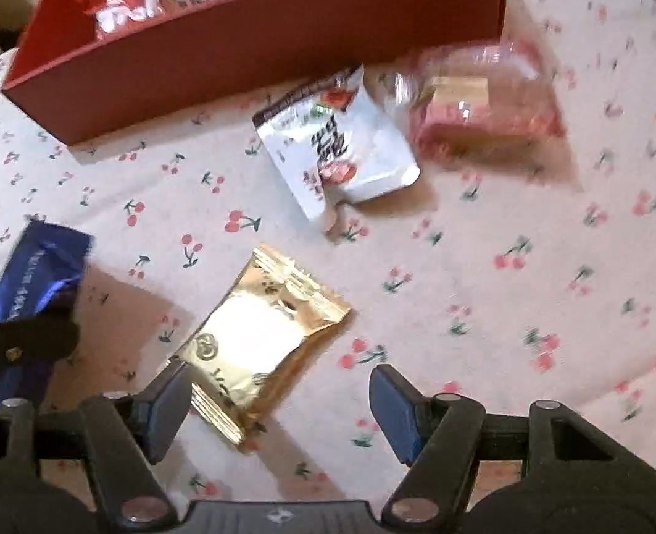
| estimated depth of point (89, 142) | 26.3 centimetres |
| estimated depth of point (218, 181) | 22.8 centimetres |
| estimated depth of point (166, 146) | 24.4 centimetres |
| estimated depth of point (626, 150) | 19.0 centimetres |
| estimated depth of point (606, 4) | 22.2 centimetres |
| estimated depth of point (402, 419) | 10.2 centimetres |
